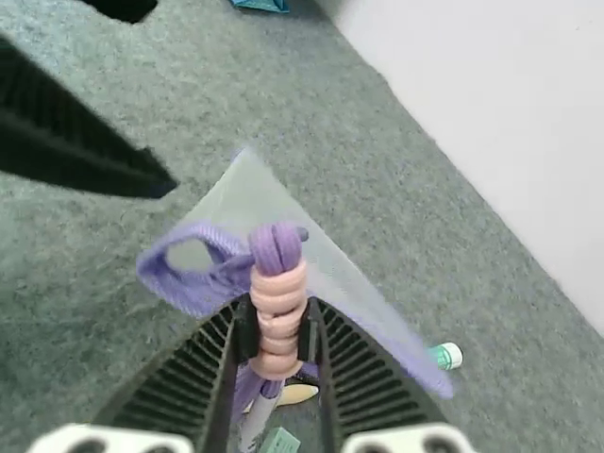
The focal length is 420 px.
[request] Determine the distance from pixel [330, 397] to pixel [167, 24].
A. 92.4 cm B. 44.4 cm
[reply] B
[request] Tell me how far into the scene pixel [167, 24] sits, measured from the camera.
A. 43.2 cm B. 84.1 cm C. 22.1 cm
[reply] A
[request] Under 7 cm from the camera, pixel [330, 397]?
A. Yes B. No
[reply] B
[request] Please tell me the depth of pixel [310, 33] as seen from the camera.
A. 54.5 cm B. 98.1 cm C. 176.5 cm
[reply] A
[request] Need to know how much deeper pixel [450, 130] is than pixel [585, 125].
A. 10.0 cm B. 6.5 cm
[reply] A
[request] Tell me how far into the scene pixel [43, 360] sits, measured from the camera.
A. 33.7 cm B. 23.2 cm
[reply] B
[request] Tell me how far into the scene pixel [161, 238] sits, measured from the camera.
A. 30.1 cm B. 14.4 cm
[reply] A
